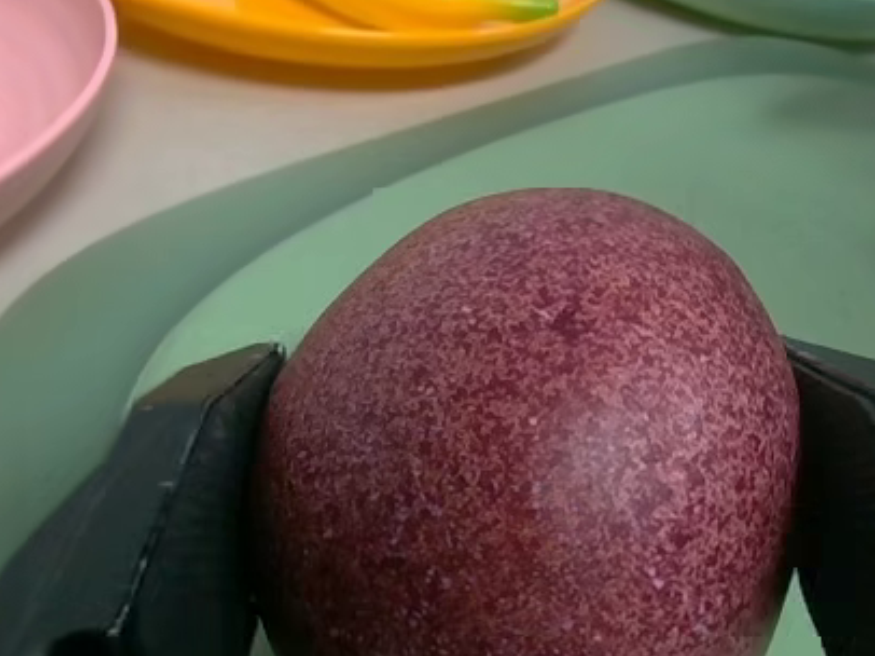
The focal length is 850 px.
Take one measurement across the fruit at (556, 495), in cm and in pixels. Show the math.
Physical size: about 5.0 cm
Edge pixels: (255, 468), (787, 516)
Size in pixels = sqrt((787 - 255)^2 + (516 - 468)^2) = 534 px
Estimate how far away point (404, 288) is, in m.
0.082
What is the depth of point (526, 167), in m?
0.207
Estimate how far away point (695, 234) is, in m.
0.093
